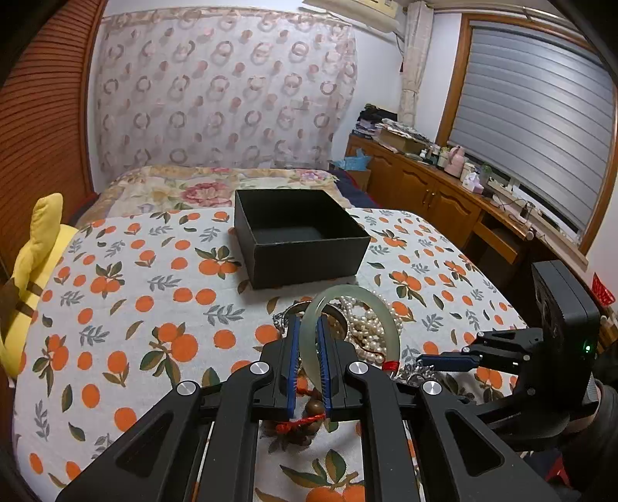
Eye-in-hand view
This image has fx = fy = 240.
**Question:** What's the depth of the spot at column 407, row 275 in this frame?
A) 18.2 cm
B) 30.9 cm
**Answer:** B

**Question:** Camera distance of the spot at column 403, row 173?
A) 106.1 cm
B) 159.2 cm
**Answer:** B

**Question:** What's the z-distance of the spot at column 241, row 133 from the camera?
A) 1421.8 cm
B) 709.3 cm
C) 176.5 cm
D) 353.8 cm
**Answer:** C

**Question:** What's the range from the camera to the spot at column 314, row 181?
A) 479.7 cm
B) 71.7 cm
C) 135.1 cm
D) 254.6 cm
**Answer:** C

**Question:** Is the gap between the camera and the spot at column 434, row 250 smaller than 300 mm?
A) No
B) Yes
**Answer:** A

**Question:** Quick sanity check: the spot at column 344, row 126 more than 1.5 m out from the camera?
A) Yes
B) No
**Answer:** A

